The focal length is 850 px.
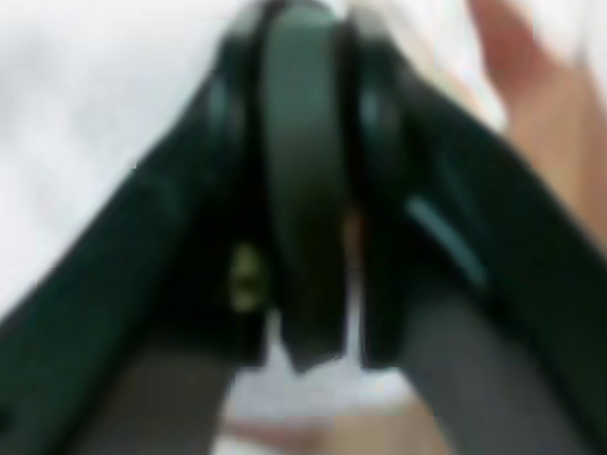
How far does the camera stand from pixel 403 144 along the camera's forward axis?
0.302ft

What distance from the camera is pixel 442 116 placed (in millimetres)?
95

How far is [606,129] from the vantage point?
0.170m

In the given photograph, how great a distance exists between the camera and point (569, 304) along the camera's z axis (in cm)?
7.0

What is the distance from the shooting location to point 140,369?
0.070 m

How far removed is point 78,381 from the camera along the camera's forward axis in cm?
6.5

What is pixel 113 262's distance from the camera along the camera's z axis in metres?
0.078

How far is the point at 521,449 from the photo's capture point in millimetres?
72
